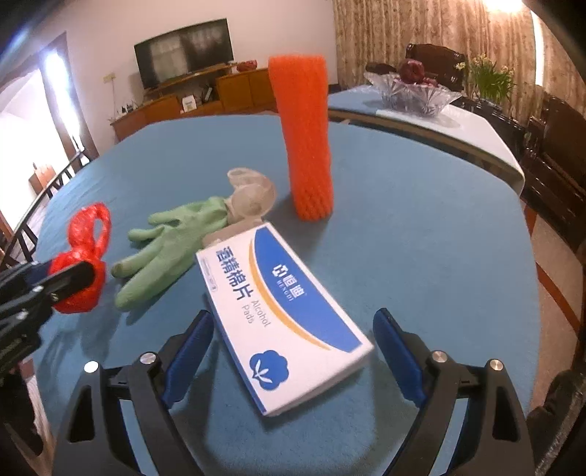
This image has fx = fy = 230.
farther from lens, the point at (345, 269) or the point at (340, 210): the point at (340, 210)
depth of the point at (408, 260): 15 centimetres
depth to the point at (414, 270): 14 centimetres
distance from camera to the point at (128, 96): 163 centimetres
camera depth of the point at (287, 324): 9 centimetres
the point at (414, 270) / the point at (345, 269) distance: 5 centimetres
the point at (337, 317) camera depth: 9 centimetres
